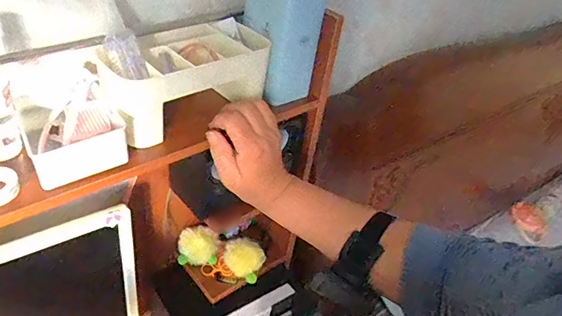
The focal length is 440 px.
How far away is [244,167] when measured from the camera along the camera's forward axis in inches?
20.01

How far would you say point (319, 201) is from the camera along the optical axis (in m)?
0.540

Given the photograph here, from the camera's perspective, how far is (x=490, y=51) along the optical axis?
1179mm

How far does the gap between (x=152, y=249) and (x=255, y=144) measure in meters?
0.346

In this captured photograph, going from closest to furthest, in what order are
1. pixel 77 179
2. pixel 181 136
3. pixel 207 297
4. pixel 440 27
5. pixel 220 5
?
pixel 77 179
pixel 181 136
pixel 220 5
pixel 207 297
pixel 440 27

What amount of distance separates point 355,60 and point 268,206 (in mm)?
553

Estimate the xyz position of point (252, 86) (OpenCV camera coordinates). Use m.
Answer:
(-0.037, -0.090, 0.552)

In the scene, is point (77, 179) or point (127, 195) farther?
point (127, 195)

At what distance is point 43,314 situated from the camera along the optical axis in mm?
613

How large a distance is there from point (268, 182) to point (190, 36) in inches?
8.13

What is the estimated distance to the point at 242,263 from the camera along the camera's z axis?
754 millimetres

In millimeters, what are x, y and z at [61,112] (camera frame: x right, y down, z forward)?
(-248, -51, 468)

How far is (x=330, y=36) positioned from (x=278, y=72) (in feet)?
0.258

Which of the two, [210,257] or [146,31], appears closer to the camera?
[146,31]

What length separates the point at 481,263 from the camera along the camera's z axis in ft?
1.424

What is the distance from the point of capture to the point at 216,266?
752 mm

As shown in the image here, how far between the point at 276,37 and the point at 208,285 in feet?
1.378

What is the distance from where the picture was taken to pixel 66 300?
0.619 meters

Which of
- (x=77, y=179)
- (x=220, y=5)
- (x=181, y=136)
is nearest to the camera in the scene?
(x=77, y=179)

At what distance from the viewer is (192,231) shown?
29.32 inches

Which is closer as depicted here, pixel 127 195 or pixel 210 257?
pixel 127 195

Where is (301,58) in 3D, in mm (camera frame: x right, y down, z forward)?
(24, -128, 573)

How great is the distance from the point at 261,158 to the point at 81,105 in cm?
21.6
